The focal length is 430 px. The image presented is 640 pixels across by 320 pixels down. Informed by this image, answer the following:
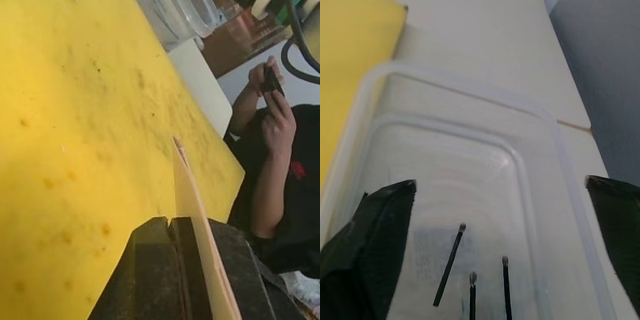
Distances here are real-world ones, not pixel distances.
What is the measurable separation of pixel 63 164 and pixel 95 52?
0.105 meters

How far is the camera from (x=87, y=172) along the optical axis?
0.630ft

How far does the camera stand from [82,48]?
24.5cm

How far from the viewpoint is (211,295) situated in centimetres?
6.2

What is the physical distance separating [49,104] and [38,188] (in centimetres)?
4.8

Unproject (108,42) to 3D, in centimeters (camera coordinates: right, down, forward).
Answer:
(-3.4, -7.6, 28.4)

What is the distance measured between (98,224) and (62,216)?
0.025 metres

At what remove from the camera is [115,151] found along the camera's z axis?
228mm

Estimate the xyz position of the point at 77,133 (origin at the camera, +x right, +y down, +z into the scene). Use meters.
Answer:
(-0.039, -0.012, 0.199)

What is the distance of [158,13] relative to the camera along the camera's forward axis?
392 millimetres

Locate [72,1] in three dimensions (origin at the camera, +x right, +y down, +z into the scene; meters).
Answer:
(-0.052, -0.094, 0.260)

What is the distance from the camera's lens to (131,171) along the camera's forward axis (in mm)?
235

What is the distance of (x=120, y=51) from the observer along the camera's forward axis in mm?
297

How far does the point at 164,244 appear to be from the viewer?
71 mm

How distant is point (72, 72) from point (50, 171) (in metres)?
0.073

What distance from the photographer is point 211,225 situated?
0.079 meters
